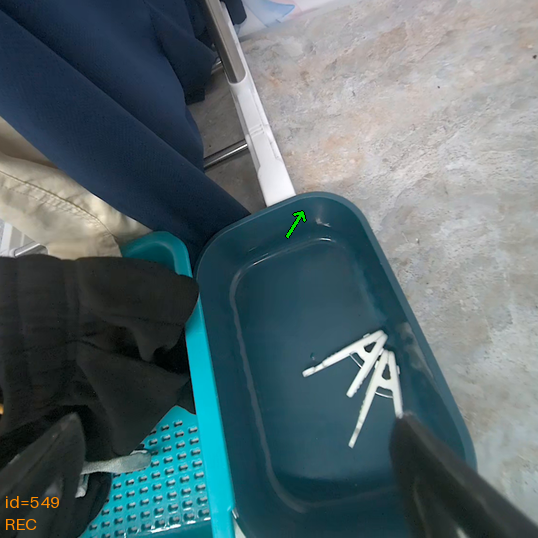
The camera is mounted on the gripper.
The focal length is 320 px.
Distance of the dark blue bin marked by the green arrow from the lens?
Roughly 0.31 meters from the viewpoint.
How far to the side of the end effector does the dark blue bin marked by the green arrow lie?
Roughly 0.05 meters right.
